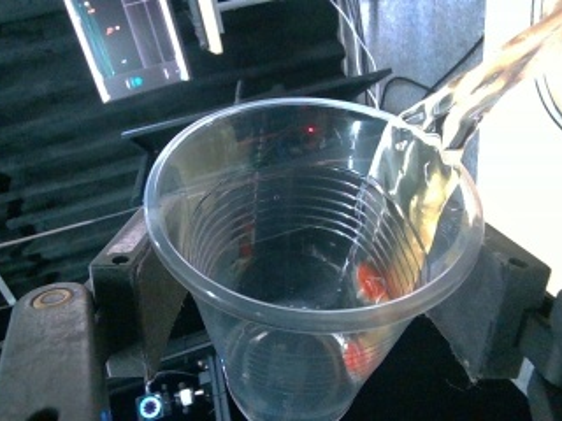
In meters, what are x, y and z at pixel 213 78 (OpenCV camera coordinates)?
(-0.338, -0.660, 1.886)

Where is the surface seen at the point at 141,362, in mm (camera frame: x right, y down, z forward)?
(-29, 31, 77)

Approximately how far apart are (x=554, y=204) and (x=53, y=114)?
2.079 meters

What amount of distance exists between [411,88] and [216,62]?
918 mm

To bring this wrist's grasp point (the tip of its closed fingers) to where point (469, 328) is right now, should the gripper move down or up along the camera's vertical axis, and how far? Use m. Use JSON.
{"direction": "down", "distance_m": 0.018}

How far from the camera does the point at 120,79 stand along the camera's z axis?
5.026 feet

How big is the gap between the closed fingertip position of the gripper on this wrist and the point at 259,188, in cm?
2.3

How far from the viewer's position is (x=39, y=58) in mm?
1725

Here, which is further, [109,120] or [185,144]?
[109,120]

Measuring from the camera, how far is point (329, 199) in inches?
5.17

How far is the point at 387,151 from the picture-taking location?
0.104m

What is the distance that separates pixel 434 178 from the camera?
91 millimetres

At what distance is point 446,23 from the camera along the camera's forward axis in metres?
1.259

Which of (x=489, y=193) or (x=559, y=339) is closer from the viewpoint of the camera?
(x=559, y=339)

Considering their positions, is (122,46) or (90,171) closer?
(122,46)

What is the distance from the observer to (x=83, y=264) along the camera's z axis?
86.17 inches

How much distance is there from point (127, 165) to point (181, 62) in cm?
72.0

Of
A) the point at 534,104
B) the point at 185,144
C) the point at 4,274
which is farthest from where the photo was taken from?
the point at 4,274

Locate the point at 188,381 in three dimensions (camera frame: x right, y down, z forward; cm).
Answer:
(-29.2, 54.1, 118.8)

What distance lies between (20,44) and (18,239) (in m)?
1.020

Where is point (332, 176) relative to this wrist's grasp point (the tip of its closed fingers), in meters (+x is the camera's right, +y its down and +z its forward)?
(0.012, -0.019, 0.010)

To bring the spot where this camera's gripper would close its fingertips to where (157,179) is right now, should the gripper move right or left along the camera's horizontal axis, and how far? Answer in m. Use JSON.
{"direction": "left", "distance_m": 0.031}

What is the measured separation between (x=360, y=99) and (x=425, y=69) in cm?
50.8

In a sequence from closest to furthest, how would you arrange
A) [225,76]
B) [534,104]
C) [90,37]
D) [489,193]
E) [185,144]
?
[185,144], [534,104], [489,193], [90,37], [225,76]

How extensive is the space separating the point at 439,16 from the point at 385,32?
0.356m

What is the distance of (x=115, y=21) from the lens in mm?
1451

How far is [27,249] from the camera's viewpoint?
210.0 centimetres
